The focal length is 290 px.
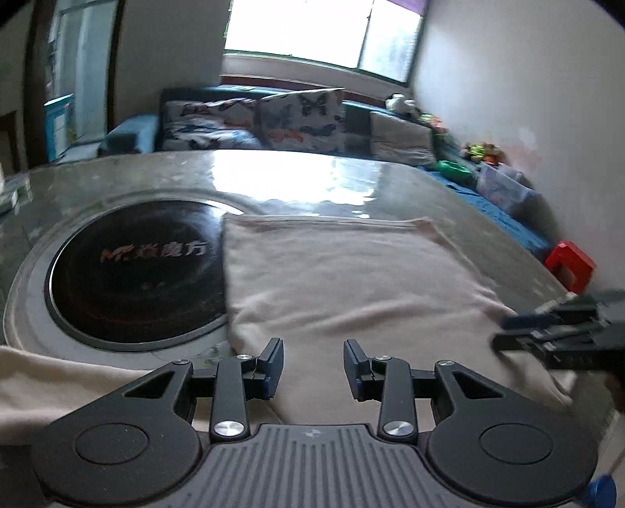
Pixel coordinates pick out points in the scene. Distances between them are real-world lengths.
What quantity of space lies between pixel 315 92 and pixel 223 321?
1.980m

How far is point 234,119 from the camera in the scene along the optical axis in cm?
161.1

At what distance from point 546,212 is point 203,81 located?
8.493ft

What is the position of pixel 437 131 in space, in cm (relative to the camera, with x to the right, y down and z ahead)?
(111.3, -130.4, 221.3)

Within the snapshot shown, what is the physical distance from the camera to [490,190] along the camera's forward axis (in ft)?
5.726

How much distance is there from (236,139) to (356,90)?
1678 mm

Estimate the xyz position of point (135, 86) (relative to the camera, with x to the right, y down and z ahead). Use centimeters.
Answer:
(-121.3, -128.5, 136.5)

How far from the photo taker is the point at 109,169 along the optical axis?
384mm

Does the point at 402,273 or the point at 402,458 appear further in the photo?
the point at 402,273

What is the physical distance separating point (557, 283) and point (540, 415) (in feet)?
1.609

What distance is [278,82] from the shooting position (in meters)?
1.988

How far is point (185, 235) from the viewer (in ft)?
0.919

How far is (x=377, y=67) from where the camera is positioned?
245.5 cm

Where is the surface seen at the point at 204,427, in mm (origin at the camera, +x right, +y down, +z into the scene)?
(-60, 83, 134)

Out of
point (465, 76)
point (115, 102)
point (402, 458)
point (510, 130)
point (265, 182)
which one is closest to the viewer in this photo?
point (402, 458)

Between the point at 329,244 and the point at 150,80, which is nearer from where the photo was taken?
the point at 329,244

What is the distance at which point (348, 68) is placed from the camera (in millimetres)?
2398

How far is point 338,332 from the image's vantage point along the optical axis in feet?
0.692

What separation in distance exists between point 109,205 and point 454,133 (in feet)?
9.161

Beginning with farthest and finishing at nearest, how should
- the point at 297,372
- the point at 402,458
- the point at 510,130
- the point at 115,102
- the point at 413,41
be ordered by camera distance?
the point at 413,41
the point at 510,130
the point at 115,102
the point at 297,372
the point at 402,458

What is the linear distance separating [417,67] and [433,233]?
3218 mm

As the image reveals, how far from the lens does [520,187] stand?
152.7 cm

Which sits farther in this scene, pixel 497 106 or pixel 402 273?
pixel 497 106
